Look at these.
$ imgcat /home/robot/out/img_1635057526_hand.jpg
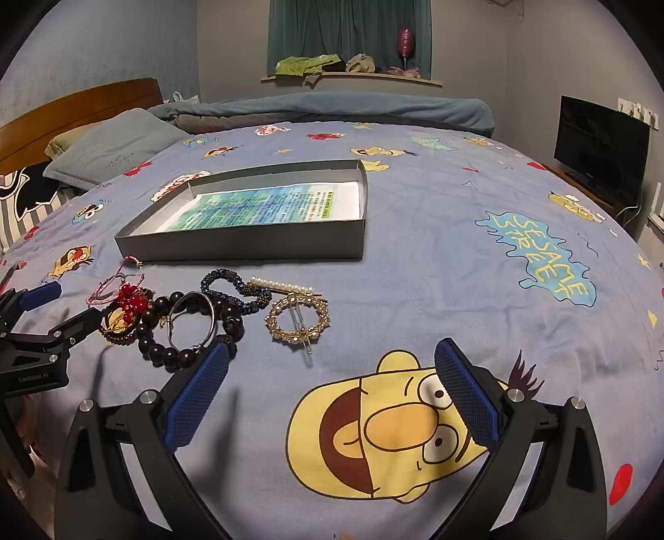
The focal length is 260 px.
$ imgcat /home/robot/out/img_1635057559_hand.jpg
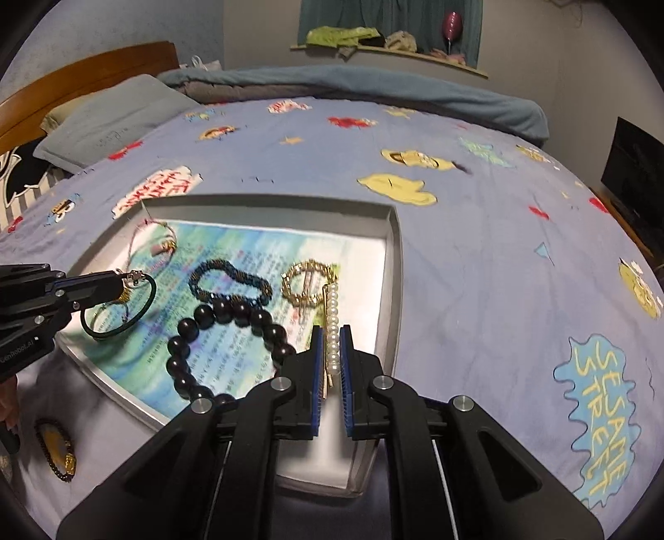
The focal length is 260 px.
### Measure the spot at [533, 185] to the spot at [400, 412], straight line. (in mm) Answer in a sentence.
Going straight from the spot at [533, 185] to the spot at [400, 412] covers 518 millimetres.

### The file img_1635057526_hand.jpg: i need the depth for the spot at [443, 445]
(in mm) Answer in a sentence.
The image puts the spot at [443, 445] at a depth of 95 millimetres.

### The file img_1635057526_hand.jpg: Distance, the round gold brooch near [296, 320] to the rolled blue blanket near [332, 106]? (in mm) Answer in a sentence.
A straight line from the round gold brooch near [296, 320] to the rolled blue blanket near [332, 106] would be 1164 millimetres long.

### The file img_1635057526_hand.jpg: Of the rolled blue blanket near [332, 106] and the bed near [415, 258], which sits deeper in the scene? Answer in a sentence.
Between the rolled blue blanket near [332, 106] and the bed near [415, 258], the more distant from the lens is the rolled blue blanket.

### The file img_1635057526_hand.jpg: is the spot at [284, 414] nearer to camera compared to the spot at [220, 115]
Yes

